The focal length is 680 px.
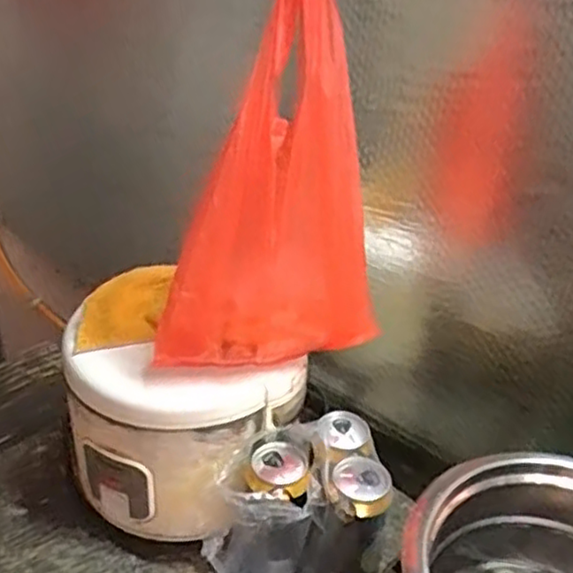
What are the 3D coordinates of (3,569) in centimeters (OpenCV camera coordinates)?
(-30.8, 30.7, 73.1)

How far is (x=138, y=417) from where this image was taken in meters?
0.655

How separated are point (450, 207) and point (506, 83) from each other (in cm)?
13.8

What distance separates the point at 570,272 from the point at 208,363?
0.365 meters

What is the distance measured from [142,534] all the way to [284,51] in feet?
1.719

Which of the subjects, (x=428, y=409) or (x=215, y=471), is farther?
(x=428, y=409)

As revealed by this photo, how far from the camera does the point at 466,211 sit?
724mm

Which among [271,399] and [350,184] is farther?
[271,399]

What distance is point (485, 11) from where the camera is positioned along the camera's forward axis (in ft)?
2.130

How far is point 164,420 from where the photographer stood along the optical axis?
0.642m

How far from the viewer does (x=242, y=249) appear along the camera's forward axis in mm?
578

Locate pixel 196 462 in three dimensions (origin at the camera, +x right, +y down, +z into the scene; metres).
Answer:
(-0.090, 0.177, 0.677)

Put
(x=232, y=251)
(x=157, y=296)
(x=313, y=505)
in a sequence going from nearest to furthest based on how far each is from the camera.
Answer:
(x=232, y=251) < (x=313, y=505) < (x=157, y=296)

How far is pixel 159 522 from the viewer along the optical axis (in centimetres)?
71.8

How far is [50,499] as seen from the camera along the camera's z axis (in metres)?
0.812

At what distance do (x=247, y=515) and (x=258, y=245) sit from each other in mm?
260

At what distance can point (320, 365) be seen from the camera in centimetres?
94.4

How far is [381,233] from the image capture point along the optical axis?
798 millimetres

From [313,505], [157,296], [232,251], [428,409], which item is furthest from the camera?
[428,409]

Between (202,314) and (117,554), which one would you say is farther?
(117,554)

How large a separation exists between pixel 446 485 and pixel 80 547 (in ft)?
1.435

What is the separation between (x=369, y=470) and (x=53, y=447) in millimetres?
451

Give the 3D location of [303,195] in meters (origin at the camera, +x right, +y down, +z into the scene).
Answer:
(0.014, -0.076, 0.575)
